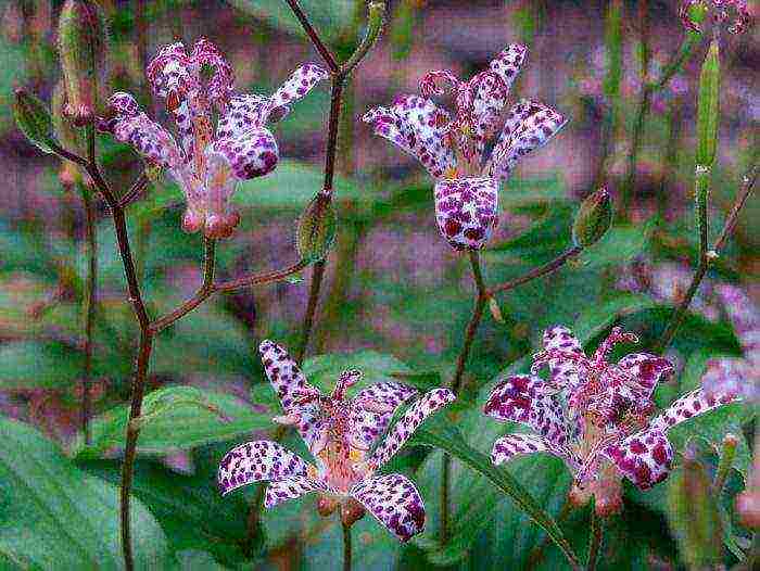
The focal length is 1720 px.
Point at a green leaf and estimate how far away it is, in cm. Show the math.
Position in the image: (175, 423)
Edge pixels: (75, 443), (268, 417)
Size in pixels = sqrt((268 - 75)**2 + (443 - 417)**2) = 195 px
Physical size ~ 3.8 cm
Depth = focal length * physical size / size in pixels = 1720 * 3.8 / 195 = 33.5 cm
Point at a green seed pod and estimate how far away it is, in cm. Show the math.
Position in the image: (708, 108)
Edge pixels: (706, 166), (712, 40)
Size in pixels = sqrt((712 - 706)**2 + (166 - 40)**2) = 126 px
Physical size ~ 2.4 cm
Depth = focal length * physical size / size in pixels = 1720 * 2.4 / 126 = 32.8 cm
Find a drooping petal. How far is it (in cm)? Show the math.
Position in the image: (294, 393)
Edge pixels: (267, 340), (321, 445)
Size in pixels = sqrt((321 - 267)**2 + (445 - 340)**2) = 118 px
Physical size ~ 2.3 cm
Depth = focal length * physical size / size in pixels = 1720 * 2.3 / 118 = 33.5 cm
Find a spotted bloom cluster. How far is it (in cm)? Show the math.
Position in the image: (594, 415)
Edge pixels: (490, 395), (733, 400)
Size in pixels = sqrt((733 - 490)**2 + (400 - 395)**2) = 243 px
Physical size ~ 4.5 cm
Depth = focal length * physical size / size in pixels = 1720 * 4.5 / 243 = 31.9 cm
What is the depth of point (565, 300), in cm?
43.5
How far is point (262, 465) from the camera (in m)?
0.32
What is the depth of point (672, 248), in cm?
41.7
